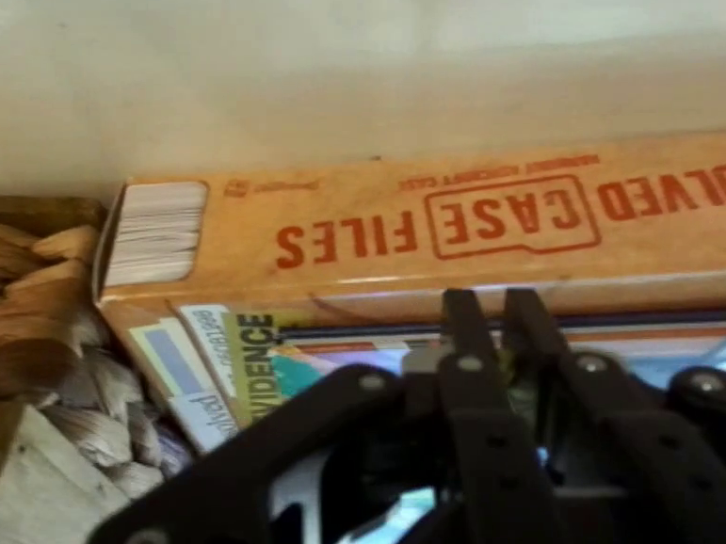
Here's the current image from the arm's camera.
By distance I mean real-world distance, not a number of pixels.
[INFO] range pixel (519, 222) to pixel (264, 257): 3.0 inches
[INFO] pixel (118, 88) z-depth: 8.0 inches
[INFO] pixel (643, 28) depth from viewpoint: 7.5 inches
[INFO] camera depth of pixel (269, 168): 9.0 inches
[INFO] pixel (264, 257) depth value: 8.1 inches
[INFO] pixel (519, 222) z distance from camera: 8.1 inches
